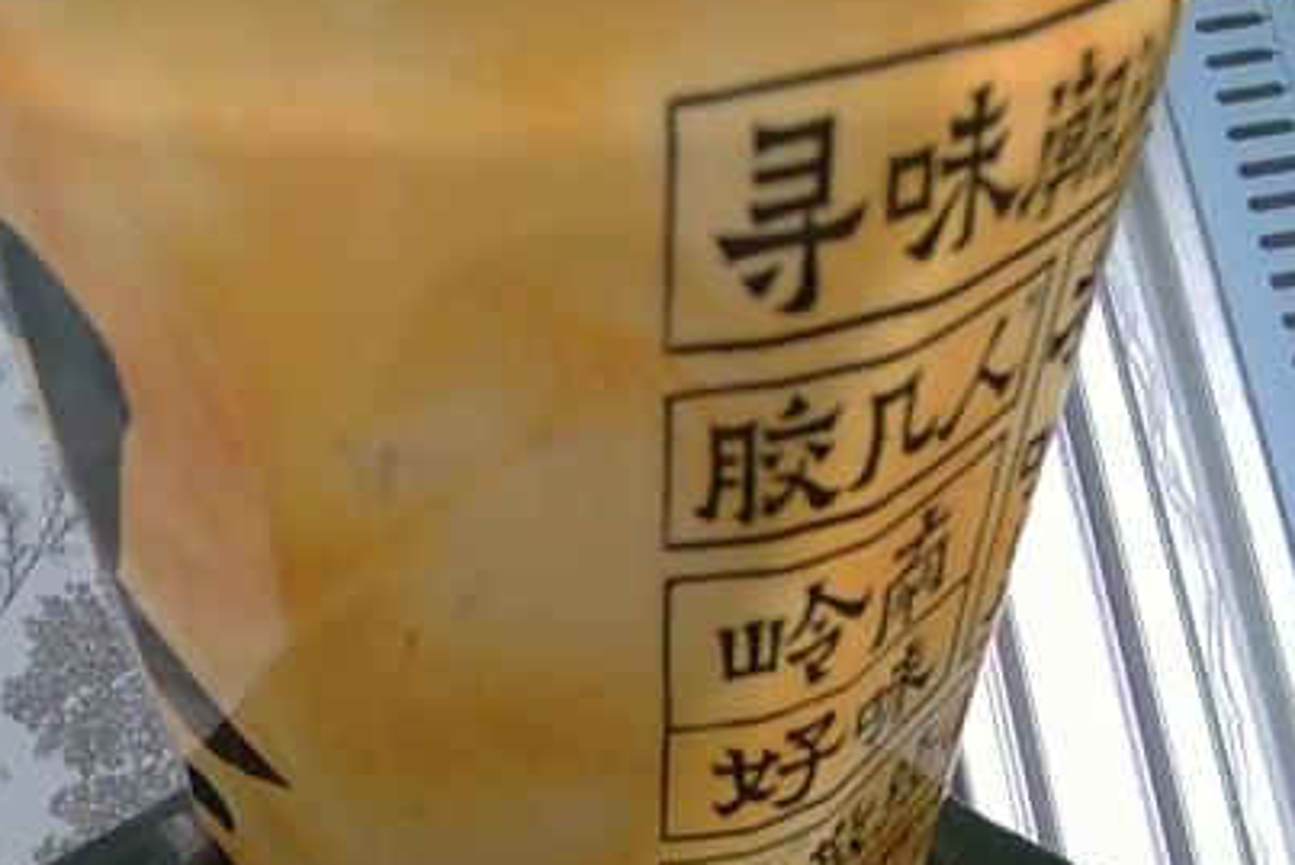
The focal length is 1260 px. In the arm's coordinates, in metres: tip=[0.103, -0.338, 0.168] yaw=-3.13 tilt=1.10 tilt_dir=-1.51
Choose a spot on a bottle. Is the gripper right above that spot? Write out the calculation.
Bottle: pixel (538, 229)
Where the gripper would land: (576, 730)
Error right in the picture: about 0.011 m, after correcting for the viewing angle (in raw pixels, the point is left of the landing spot)
Error up in the picture: about 0.007 m
Picture right, in the arm's axes = (cos(yaw), sin(yaw)) = (cos(-3.13), sin(-3.13)) = (-1.000, -0.012)
Picture up, in the arm's axes = (-sin(yaw), cos(yaw)) = (0.012, -1.000)
Move = error right * picture right + error up * picture up = 0.011 * (-1.000, -0.012) + 0.007 * (0.012, -1.000) = (-0.011, -0.007) m
Target = tip + move = (0.103, -0.338) + (-0.011, -0.007) = (0.092, -0.345) m
Distance to move = sqrt((-0.011)^2 + (-0.007)^2) = 0.013 m
Lined up (within 0.02 m)? 0.013 < 0.02, so yes
